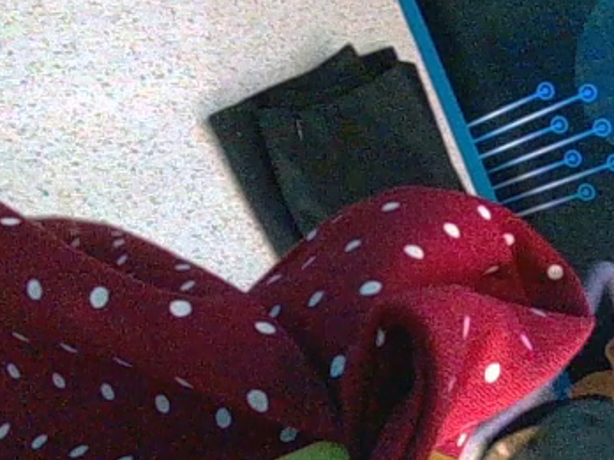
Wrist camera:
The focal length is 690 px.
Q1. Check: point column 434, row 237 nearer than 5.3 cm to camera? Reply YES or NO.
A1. NO

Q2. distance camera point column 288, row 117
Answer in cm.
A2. Maybe 50.0 cm.

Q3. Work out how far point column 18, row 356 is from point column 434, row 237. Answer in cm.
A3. 8.5 cm

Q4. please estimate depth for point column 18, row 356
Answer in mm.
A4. Point column 18, row 356 sits about 136 mm away.

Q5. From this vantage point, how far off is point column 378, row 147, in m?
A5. Roughly 0.569 m.

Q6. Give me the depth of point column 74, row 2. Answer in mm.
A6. About 449 mm.

